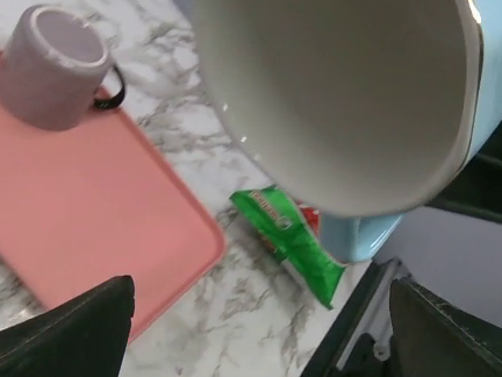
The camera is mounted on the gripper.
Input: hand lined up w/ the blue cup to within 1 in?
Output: No
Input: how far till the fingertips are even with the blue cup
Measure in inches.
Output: 1.7 in
